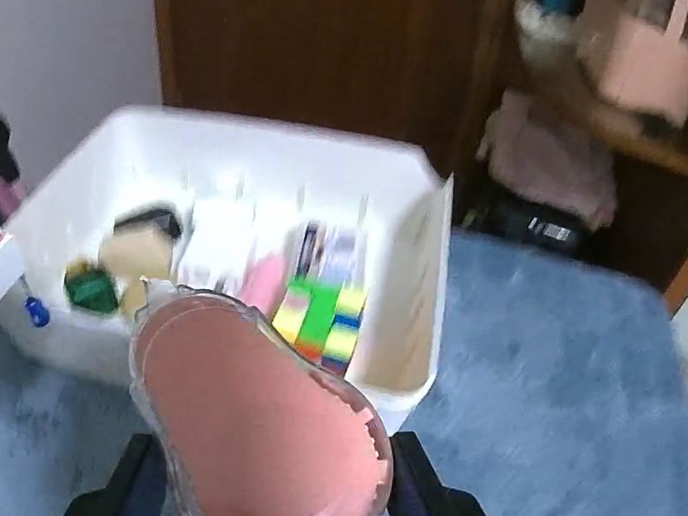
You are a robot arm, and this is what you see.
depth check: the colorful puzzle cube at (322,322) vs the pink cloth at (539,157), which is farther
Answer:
The pink cloth.
